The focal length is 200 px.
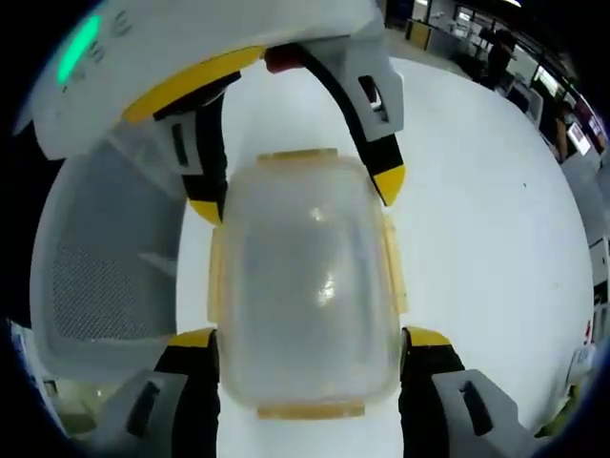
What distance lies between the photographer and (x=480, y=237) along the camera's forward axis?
186 millimetres

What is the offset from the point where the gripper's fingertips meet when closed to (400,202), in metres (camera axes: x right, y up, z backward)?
(0.092, 0.092, -0.080)

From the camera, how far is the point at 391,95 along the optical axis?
0.203 feet

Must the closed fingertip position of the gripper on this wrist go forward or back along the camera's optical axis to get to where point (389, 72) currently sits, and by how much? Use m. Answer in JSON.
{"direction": "back", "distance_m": 0.075}

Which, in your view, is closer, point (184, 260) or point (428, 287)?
point (428, 287)

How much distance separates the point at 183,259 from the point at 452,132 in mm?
454

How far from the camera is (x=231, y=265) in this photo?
0.397 ft

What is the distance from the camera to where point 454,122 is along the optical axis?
26.8 cm

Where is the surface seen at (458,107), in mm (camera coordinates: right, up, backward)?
(347, 295, -294)

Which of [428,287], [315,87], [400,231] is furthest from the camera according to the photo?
[315,87]

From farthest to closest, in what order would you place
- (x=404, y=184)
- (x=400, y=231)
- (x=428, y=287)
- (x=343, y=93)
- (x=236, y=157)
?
(x=236, y=157), (x=404, y=184), (x=400, y=231), (x=428, y=287), (x=343, y=93)

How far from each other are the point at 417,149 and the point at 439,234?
0.425ft

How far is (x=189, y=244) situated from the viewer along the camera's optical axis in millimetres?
203

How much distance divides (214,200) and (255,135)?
0.628 feet

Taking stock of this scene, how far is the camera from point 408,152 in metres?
0.235

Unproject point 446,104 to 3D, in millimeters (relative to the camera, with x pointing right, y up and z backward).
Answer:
(303, 287, -293)

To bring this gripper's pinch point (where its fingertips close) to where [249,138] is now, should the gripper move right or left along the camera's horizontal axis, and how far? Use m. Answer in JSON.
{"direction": "left", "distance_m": 0.096}

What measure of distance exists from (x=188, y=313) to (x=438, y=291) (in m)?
0.263

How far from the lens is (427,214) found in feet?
0.660

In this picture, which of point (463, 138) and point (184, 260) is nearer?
point (184, 260)

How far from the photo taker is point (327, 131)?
9.93 inches

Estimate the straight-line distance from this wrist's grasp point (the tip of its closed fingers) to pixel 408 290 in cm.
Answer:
9.7

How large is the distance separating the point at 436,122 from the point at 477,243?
226 mm

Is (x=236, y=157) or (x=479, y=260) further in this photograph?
(x=236, y=157)

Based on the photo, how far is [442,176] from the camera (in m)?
0.220

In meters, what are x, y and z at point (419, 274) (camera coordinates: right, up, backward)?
(0.112, -0.039, -0.179)

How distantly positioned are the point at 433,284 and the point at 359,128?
0.173 meters
